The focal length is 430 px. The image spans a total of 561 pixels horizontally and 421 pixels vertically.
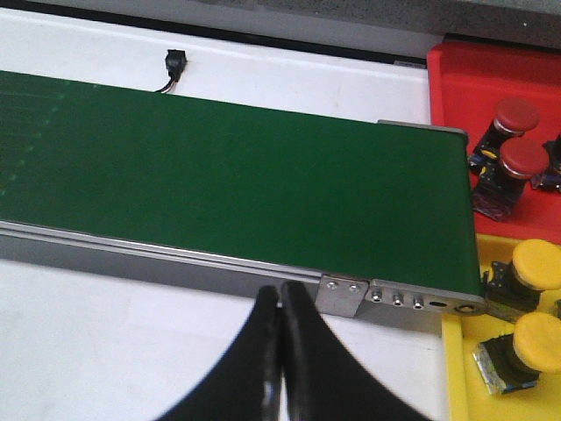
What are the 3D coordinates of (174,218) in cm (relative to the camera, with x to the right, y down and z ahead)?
(-7.6, 1.4, 31.7)

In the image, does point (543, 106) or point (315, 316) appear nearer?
point (315, 316)

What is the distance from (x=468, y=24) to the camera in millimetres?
462

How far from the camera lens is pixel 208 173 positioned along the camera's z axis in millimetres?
341

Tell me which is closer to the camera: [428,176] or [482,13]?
[428,176]

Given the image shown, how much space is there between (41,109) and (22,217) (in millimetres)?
109

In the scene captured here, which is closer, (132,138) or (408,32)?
(132,138)

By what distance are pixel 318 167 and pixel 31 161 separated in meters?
0.226

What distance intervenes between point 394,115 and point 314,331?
43.2cm

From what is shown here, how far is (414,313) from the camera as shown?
1.162 feet

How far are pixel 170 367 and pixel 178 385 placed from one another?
1.5cm

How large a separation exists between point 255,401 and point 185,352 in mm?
291

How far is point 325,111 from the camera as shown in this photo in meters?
0.482

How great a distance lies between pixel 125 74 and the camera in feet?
1.645

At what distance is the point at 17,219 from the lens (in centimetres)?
31.1

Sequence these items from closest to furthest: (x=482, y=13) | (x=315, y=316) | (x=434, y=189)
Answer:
(x=315, y=316), (x=434, y=189), (x=482, y=13)

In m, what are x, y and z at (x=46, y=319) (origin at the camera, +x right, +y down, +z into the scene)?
(-0.183, 0.094, 0.343)

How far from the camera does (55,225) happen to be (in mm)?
309

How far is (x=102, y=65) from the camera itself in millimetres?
509

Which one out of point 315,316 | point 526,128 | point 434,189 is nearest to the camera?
point 315,316

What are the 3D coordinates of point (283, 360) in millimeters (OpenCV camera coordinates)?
(1, 33, 90)

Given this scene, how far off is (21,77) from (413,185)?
0.356m

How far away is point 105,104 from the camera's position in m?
0.376
